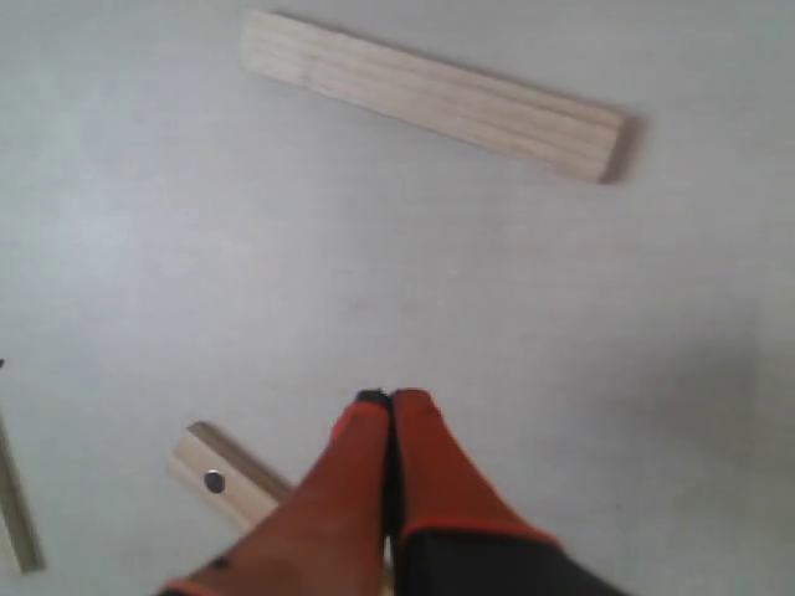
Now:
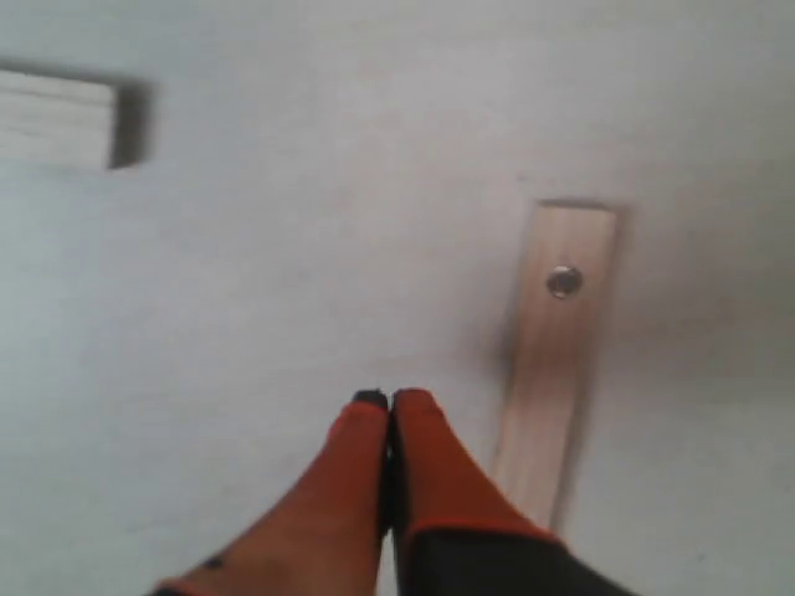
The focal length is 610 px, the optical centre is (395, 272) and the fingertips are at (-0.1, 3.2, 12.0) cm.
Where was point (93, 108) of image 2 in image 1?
[603, 131]
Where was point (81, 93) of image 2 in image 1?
[592, 116]
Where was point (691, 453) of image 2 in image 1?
out of view
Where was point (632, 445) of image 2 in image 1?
out of view
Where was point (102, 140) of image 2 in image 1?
[603, 159]
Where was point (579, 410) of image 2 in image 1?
out of view
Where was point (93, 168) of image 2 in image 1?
[588, 180]
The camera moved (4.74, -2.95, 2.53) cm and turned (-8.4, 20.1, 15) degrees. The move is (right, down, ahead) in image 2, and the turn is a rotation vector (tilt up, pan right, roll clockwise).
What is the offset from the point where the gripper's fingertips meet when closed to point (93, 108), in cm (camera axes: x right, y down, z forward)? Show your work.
Match in image 1: (603, 131)
Lens distortion: small
With the camera's turn undone = (603, 131) rotated by (8.4, -20.1, -15) degrees = (333, 19)
Disparity in x = 333 − 93 = 240 px
Pixels from centre = 333 − 395 = -62 px
Depth = (focal length × move right − pixels from centre × move ahead) / disparity = (610 × 4.74 − (-62) × 2.53) / 240 = (2891.4 − (-156.86)) / 240 = 3048.26 / 240 = 12.7 cm
Right of the camera = (x − centre x) × depth / focal length = (93 − 395) × 12.7 / 610 = -6.3 cm
Down from the camera = (y − centre y) × depth / focal length = (108 − 272) × 12.7 / 610 = -3.4 cm
Offset = (right, down, depth) − fingertips = (-6.3, -3.4, 12.7) − (-0.1, 3.2, 12.0) = (-6.2, -6.6, 0.7) cm
Between the fingers? no
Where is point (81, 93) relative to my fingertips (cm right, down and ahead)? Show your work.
Match in image 1: (592, 116)
Lens distortion: small
With the camera's turn undone = (592, 116) rotated by (8.4, -20.1, -15) degrees = (319, 5)
Disparity in x = 319 − 81 = 238 px
Pixels from centre = 319 − 395 = -76 px
Depth = (focal length × move right − pixels from centre × move ahead) / disparity = (610 × 4.74 − (-76) × 2.53) / 238 = (2891.4 − (-192.28)) / 238 = 3083.68 / 238 = 13.0 cm
Right of the camera = (x − centre x) × depth / focal length = (81 − 395) × 13.0 / 610 = -6.7 cm
Down from the camera = (y − centre y) × depth / focal length = (93 − 272) × 13.0 / 610 = -3.8 cm
Offset = (right, down, depth) − fingertips = (-6.7, -3.8, 13.0) − (-0.1, 3.2, 12.0) = (-6.6, -7.0, 1.0) cm
Between the fingers? no
